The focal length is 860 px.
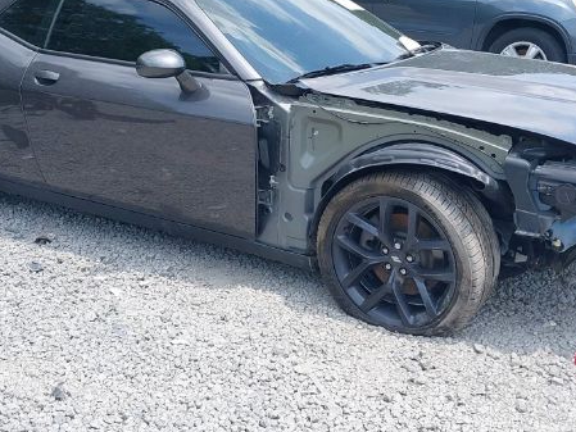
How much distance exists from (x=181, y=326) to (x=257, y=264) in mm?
805

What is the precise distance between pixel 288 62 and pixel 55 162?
1.48m

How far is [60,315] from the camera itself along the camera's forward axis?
13.3 feet

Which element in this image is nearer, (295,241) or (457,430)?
(457,430)

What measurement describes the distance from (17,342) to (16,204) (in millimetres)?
1968

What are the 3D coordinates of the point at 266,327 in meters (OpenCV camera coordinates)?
(-0.10, 0.51, 3.97)

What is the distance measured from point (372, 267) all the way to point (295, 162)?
0.61m

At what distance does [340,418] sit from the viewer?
130 inches

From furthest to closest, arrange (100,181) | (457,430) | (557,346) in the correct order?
(100,181) > (557,346) > (457,430)

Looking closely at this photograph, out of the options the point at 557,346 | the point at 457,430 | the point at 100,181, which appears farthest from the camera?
the point at 100,181

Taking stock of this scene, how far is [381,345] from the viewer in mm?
3799

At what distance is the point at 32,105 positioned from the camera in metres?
4.76

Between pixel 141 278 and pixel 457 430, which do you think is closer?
pixel 457 430

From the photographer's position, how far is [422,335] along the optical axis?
385 centimetres

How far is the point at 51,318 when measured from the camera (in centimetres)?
404

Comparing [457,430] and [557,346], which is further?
[557,346]

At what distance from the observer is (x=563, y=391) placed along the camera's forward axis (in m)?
3.49

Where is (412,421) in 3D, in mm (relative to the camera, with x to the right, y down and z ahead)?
(461, 760, 3286)

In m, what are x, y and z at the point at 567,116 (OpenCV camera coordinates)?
(1.22, -0.44, 3.76)

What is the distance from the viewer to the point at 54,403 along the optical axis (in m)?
3.37

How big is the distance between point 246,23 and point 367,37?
0.82 m

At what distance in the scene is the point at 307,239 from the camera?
4.10 m

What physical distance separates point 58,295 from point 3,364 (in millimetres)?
672
